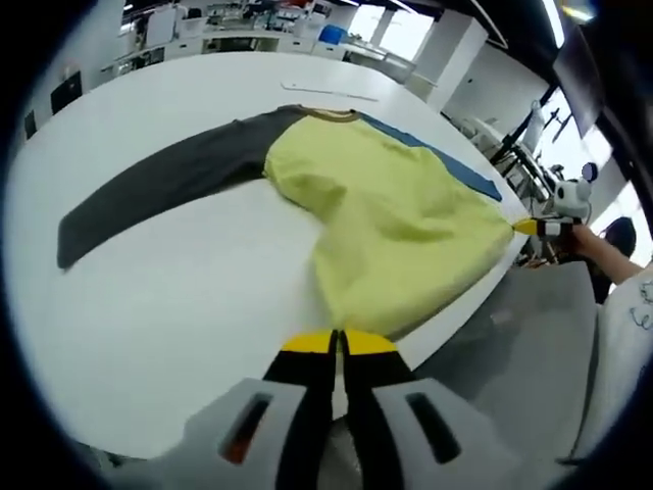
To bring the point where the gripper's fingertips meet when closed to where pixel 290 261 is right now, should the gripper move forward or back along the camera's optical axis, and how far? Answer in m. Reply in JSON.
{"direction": "forward", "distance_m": 0.068}

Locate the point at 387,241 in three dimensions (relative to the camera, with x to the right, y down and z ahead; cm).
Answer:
(5.6, 0.2, 23.3)

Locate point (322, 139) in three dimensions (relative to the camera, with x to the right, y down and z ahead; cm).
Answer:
(-2.1, -15.6, 31.2)

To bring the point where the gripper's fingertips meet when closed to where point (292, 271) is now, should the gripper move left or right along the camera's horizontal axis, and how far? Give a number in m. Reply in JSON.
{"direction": "left", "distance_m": 0.036}

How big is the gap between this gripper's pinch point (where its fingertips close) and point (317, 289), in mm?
62

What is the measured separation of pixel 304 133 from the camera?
0.31m

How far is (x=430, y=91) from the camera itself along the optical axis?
3.05 metres

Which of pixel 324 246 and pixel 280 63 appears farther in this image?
pixel 280 63

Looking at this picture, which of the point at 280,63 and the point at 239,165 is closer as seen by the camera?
the point at 239,165

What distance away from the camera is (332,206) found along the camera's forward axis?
0.764 ft

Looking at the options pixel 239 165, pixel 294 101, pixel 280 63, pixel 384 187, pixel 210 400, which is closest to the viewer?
pixel 210 400

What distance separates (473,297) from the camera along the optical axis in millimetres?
241

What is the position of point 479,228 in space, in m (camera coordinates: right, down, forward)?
(0.235, -0.018, 0.298)

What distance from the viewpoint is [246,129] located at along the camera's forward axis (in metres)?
0.28

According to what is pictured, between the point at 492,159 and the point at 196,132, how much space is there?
1.18 meters

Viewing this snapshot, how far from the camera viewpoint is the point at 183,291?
0.14 m

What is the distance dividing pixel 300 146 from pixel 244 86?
302 mm

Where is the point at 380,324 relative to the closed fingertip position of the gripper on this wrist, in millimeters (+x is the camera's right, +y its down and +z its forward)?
(37, 17, 35)

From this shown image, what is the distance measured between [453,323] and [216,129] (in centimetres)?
41.9

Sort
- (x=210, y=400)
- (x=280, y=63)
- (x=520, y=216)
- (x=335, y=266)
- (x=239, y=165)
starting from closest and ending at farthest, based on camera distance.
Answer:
1. (x=210, y=400)
2. (x=335, y=266)
3. (x=239, y=165)
4. (x=520, y=216)
5. (x=280, y=63)

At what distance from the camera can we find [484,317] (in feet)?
0.73

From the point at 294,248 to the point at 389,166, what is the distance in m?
0.21

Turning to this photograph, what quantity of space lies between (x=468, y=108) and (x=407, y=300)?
5333mm

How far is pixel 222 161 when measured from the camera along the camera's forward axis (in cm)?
22.6

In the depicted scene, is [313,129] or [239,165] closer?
[239,165]

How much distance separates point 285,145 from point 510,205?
0.65m

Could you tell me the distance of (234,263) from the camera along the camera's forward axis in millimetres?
174
